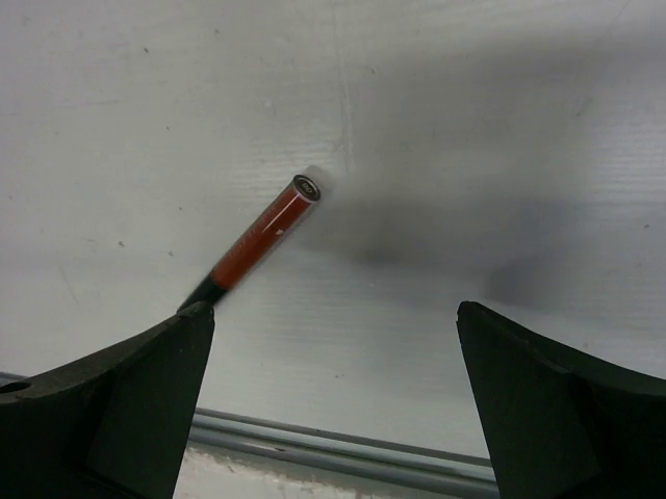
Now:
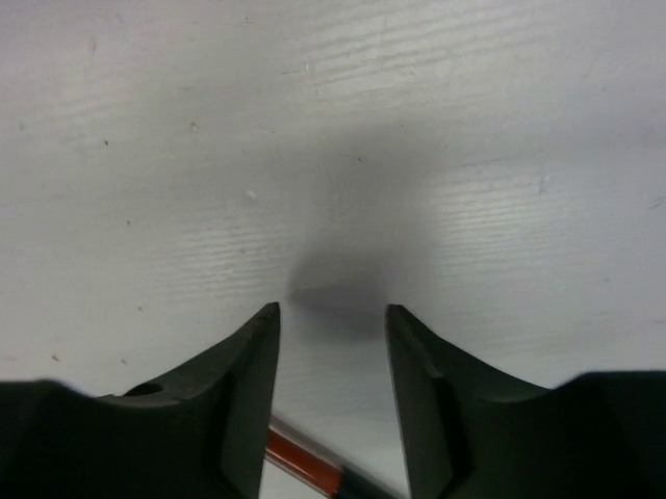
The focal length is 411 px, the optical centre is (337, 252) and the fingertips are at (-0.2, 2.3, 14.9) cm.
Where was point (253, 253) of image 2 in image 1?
[272, 164]
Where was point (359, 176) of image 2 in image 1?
[372, 89]
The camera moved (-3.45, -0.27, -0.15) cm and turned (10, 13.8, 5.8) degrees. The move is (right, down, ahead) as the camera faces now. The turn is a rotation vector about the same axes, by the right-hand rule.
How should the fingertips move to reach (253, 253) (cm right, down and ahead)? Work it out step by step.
Same point in image 1: (272, 164)
Lens distortion: small
With the camera's turn undone = (272, 164) rotated by (-10, -13.8, -5.8) degrees = (161, 246)
Shift in x = 161 - 253 = -92 px
Pixels from centre = 161 - 337 = -176 px
Depth = (focal length * move right - pixels from centre * move ahead) / shift = (411 * (-3.45) - (-176) * (-0.15)) / (-92) = (-1417.95 - 26.4) / (-92) = -1444.35 / (-92) = 15.7 cm
Right of the camera = (x - centre x) * depth / focal length = (253 - 337) * 15.7 / 411 = -3.2 cm
Down from the camera = (y - centre y) * depth / focal length = (253 - 252) * 15.7 / 411 = 0.0 cm
From the fingertips = (right, down, depth) - fingertips = (-3.2, 0.0, 15.7) - (-0.2, 2.3, 14.9) = (-3.0, -2.3, 0.8) cm
Between the fingers? no
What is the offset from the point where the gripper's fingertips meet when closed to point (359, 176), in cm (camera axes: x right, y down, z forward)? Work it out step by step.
Same point in image 1: (372, 89)
Lens distortion: small
With the camera's turn undone = (372, 89) rotated by (-10, -13.8, -5.8) degrees = (261, 168)
Shift in x = 261 - 359 = -98 px
Pixels from centre = 261 - 337 = -76 px
Depth = (focal length * move right - pixels from centre * move ahead) / shift = (411 * (-3.45) - (-76) * (-0.15)) / (-98) = (-1417.95 - 11.4) / (-98) = -1429.35 / (-98) = 14.6 cm
Right of the camera = (x - centre x) * depth / focal length = (359 - 337) * 14.6 / 411 = 0.8 cm
Down from the camera = (y - centre y) * depth / focal length = (176 - 252) * 14.6 / 411 = -2.7 cm
From the fingertips = (right, down, depth) - fingertips = (0.8, -2.7, 14.6) - (-0.2, 2.3, 14.9) = (1.0, -5.0, -0.3) cm
Between the fingers? no
